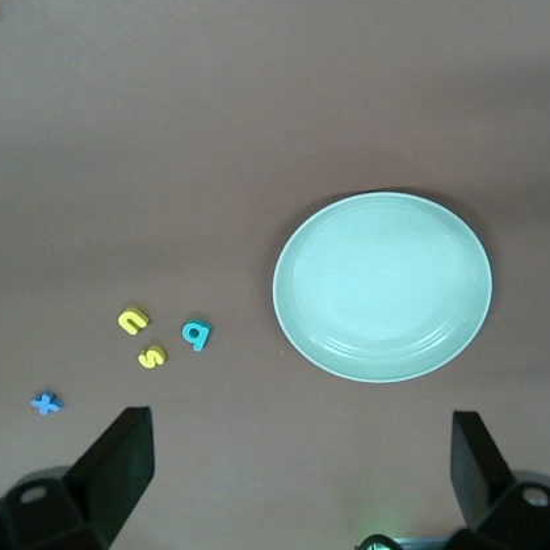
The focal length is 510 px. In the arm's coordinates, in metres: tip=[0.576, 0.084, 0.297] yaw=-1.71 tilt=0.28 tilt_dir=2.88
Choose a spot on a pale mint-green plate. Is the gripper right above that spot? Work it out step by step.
Pale mint-green plate: at (382, 280)
Going straight down, the gripper lands at: (335, 173)
Error right in the image: about 0.043 m
Error up in the image: about -0.104 m
Image right, in the arm's axes = (cos(yaw), sin(yaw)) = (cos(-1.71), sin(-1.71)) = (-0.139, -0.990)
Image up, in the arm's axes = (-sin(yaw), cos(yaw)) = (0.990, -0.139)
Move = error right * image right + error up * image up = 0.043 * (-0.139, -0.990) + (-0.104) * (0.990, -0.139) = (-0.109, -0.028) m
Goal = tip + move = (0.576, 0.084) + (-0.109, -0.028) = (0.467, 0.056) m
Length of the move = sqrt((-0.109)^2 + (-0.028)^2) = 0.113 m
Lined up (within 0.02 m)? 0.113 >= 0.02, so no
